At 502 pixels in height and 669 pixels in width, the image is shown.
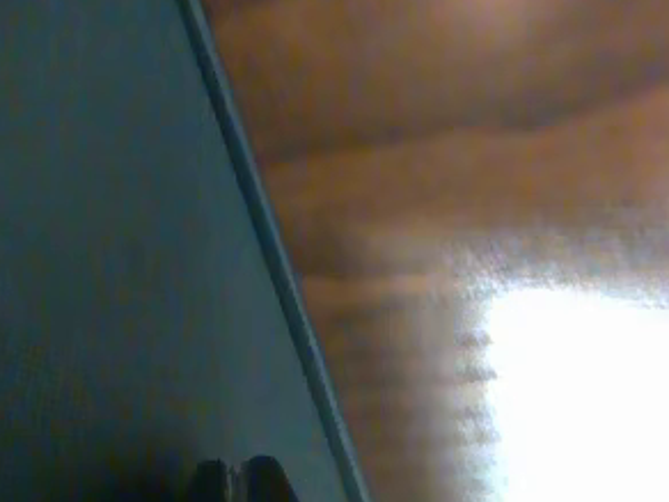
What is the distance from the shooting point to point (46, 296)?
0.263 ft

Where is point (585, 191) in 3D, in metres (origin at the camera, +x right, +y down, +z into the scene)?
(0.033, -0.008, 0.105)

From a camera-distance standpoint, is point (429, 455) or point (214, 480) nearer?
point (214, 480)

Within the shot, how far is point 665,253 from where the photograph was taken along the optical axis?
10.4 centimetres

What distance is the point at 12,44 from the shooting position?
8.3 centimetres

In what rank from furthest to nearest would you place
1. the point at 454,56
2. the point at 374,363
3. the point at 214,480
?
the point at 374,363 > the point at 454,56 > the point at 214,480

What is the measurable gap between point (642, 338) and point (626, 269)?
0.010m

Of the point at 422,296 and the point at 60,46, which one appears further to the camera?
the point at 422,296

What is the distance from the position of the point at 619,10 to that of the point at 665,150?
1.8cm

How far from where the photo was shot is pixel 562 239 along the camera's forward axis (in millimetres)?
108

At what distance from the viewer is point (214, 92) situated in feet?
0.384

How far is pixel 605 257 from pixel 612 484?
3.6 centimetres

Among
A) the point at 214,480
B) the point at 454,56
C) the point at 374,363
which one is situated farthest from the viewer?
the point at 374,363

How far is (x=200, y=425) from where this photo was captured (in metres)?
0.099

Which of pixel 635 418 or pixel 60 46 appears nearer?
pixel 60 46

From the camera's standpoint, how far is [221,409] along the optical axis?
0.103 meters

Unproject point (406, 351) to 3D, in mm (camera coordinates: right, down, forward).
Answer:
(11, 16, 123)

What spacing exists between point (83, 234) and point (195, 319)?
2.2cm

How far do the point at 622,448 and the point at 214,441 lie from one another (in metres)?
0.059

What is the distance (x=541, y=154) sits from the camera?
0.105 metres

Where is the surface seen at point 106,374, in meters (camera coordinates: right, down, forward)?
(-0.027, 0.015, 0.086)

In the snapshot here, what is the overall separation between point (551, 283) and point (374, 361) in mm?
31

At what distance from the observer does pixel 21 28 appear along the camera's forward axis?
0.277 feet
